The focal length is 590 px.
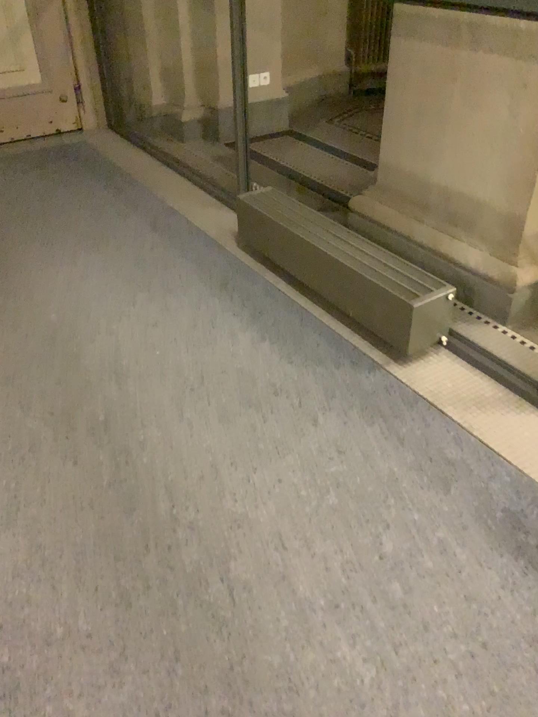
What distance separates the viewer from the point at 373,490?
5.57ft

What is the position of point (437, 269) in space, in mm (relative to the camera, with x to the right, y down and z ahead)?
(735, -356, 2580)

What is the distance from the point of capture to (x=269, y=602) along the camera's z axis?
1.43 metres

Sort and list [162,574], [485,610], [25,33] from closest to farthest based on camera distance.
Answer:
[485,610]
[162,574]
[25,33]

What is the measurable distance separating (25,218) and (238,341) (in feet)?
5.78

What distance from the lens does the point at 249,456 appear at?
71.5 inches

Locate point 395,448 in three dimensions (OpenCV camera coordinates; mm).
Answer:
(393, 301, 1835)

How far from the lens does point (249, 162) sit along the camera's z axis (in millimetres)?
3922

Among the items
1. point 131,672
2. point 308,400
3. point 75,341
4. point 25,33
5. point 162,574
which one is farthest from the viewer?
point 25,33

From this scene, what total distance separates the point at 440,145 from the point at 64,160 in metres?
2.76

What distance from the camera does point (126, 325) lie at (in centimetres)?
242

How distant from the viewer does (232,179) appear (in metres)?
3.19

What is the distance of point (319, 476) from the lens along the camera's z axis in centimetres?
174

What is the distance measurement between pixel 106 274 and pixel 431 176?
1.53m

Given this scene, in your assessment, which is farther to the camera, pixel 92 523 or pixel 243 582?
pixel 92 523

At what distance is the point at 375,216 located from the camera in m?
2.90

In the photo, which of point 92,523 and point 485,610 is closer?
point 485,610

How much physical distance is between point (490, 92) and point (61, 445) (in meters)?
1.97

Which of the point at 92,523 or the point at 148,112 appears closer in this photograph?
the point at 92,523

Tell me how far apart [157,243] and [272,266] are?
2.19 ft

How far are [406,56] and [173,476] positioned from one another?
1.98 metres

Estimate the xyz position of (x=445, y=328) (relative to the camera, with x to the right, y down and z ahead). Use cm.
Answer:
(66, -9, 220)

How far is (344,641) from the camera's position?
1.35 m
